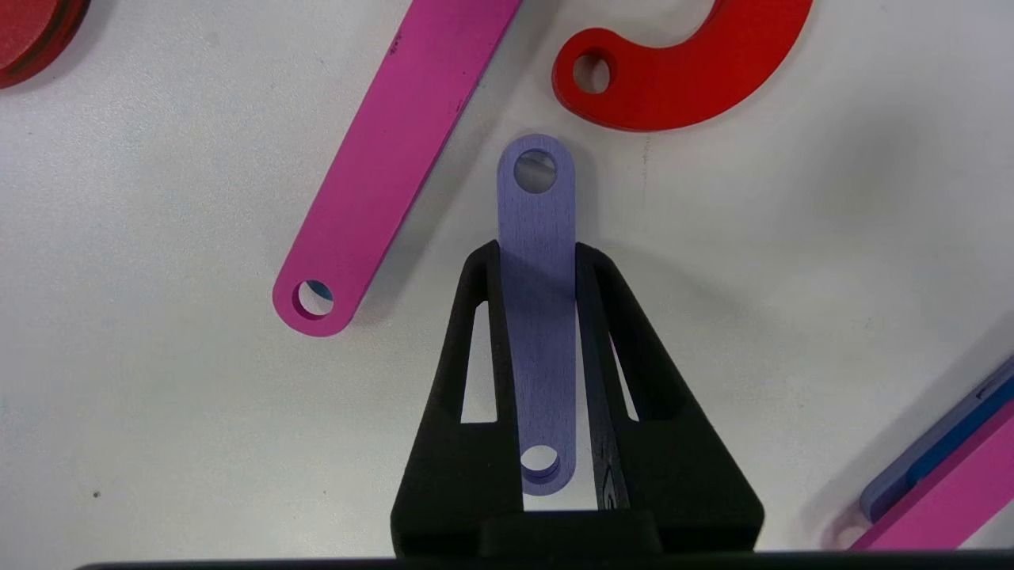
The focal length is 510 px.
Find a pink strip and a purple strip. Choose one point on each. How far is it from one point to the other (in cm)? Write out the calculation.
Pink strip: at (396, 150), depth ≈ 11.5 cm
Purple strip: at (537, 229), depth ≈ 11.5 cm
Difference across the image ≈ 3.7 cm
Depth difference = 11.5 - 11.5 = 0.0 cm
Distance = √(difference across the image² + depth difference²) = √(3.7² + 0.0²) = 3.7 cm
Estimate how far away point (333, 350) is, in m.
0.14
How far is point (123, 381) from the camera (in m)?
0.14
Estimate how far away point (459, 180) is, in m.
0.13
